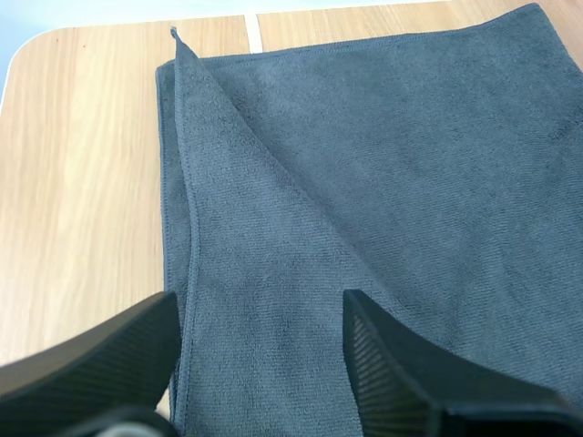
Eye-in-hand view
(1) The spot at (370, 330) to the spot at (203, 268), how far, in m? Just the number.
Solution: 0.183
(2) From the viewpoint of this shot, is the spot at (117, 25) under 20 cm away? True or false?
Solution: false
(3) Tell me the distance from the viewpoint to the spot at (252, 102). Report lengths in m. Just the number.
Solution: 0.292
